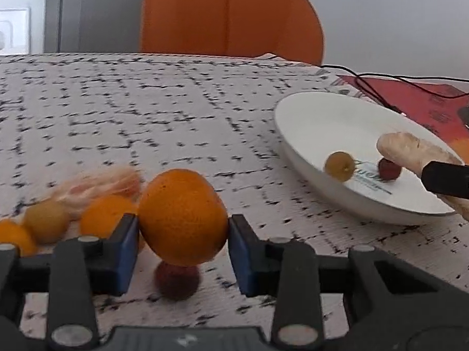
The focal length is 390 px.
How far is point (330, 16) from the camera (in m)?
1.222
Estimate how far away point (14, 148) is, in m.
0.281
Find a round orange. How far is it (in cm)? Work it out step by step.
Pixel: (182, 216)
Edges: (144, 238), (219, 197)
Size in the image = sqrt((219 - 144)**2 + (238 - 197)**2) = 85 px
Real size ~ 3.2 cm
Depth = focal length * real size / size in the image = 390 * 3.2 / 85 = 14.7 cm
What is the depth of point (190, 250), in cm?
13.6
